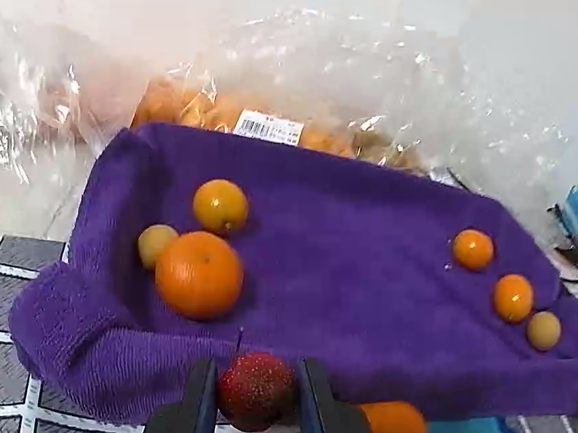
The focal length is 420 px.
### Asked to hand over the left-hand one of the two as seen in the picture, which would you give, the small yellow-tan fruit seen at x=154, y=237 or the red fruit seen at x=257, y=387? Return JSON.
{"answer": "the small yellow-tan fruit"}

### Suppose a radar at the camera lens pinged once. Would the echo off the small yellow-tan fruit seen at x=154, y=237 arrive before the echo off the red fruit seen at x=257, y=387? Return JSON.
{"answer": "no"}

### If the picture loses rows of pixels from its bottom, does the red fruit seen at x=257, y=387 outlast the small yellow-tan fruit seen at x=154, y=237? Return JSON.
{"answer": "no"}

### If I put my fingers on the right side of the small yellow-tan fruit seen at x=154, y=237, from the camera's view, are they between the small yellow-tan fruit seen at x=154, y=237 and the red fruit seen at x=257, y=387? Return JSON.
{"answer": "yes"}

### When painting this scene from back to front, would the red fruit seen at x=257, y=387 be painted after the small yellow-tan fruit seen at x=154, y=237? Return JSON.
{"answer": "yes"}

